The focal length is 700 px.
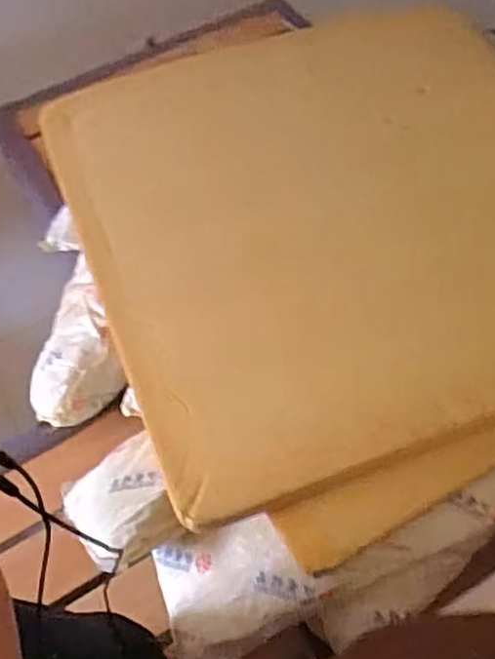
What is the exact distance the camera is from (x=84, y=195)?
1380mm

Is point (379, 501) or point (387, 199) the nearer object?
point (379, 501)

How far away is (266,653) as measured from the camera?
1.052 meters

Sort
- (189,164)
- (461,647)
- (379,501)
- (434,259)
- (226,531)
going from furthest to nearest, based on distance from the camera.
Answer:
(189,164) → (434,259) → (226,531) → (379,501) → (461,647)

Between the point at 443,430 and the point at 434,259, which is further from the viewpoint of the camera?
the point at 434,259

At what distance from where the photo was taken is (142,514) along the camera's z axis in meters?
1.082

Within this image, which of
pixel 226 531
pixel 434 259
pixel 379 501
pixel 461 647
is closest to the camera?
pixel 461 647

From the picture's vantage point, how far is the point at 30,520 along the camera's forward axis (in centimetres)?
122.1

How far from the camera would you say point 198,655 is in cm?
103.1

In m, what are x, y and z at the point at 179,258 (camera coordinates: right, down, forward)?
(-0.128, -0.130, 1.374)

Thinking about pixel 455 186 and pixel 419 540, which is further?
pixel 455 186

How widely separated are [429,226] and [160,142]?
534 millimetres

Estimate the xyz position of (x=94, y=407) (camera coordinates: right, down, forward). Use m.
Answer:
(-0.278, 0.146, 1.290)

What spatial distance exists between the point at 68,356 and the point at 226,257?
1.130ft

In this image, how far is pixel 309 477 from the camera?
0.984 meters

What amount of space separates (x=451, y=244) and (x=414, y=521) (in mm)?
530

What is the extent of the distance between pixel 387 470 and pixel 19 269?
1440mm

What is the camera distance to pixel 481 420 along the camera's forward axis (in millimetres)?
1011

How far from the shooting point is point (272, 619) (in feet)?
3.329

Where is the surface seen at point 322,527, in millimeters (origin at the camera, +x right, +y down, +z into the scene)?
(110, 292, 987)

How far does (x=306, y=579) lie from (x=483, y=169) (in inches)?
32.10

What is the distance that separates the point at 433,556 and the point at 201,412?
43.6cm

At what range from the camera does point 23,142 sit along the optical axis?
1780mm
